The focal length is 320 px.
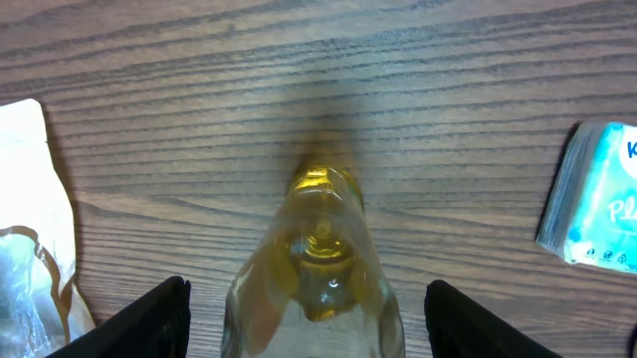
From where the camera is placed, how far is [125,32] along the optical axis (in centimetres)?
18.5

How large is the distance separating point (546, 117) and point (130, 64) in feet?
0.792

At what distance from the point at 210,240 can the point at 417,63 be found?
16.4cm

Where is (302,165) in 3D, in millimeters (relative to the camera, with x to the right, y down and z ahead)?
(-8, -7, 193)

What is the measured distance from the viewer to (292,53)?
18.2 centimetres

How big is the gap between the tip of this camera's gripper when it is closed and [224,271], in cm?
13.1

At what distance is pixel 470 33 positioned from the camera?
175 millimetres

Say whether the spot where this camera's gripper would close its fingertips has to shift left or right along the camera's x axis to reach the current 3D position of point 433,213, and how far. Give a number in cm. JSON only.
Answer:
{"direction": "right", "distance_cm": 7.1}

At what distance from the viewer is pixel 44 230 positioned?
0.647 ft

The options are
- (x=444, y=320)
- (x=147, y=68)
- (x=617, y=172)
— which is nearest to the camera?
(x=444, y=320)

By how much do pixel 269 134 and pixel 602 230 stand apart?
0.602 feet

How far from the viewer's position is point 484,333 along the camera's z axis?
0.065 m

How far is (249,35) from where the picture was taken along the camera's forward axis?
0.181 meters

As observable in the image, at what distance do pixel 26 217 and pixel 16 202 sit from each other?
10 mm

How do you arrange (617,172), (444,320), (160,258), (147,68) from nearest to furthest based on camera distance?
(444,320) < (617,172) < (147,68) < (160,258)

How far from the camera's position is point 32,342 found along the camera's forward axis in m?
0.195

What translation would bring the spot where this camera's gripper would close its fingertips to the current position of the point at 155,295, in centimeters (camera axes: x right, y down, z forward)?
(-3.9, -0.6, -1.6)

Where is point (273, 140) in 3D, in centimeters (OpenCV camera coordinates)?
(-2.5, -2.2, 19.1)

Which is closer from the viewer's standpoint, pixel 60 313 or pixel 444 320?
pixel 444 320

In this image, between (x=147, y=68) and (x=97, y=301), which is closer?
(x=147, y=68)

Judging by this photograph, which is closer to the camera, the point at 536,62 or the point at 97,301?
the point at 536,62

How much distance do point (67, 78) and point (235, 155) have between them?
0.364 feet

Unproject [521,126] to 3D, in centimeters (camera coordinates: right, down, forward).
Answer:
(11.7, -2.9, 18.2)

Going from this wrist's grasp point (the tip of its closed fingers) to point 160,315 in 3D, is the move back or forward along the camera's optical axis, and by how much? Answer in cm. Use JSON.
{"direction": "back", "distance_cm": 1.7}

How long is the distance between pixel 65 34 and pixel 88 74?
0.082ft

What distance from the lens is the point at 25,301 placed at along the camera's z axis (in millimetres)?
197

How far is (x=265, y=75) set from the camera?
0.185 metres
